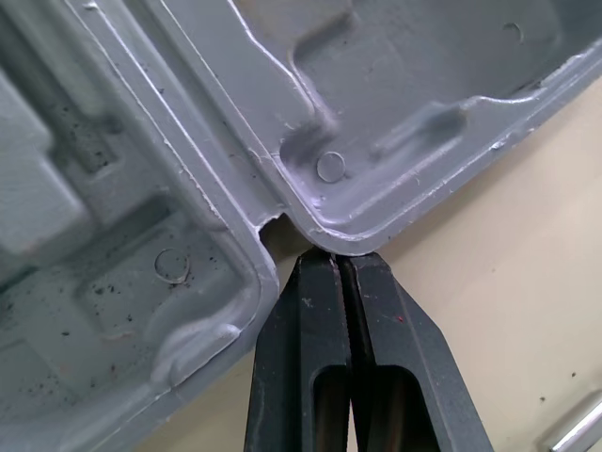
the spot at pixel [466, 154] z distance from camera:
8.3 cm
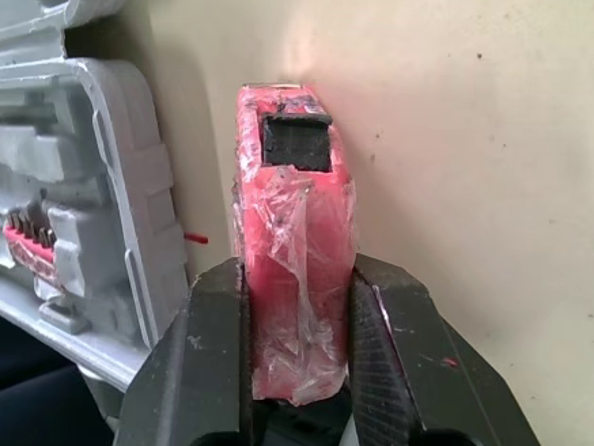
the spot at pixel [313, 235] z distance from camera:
8.2 cm
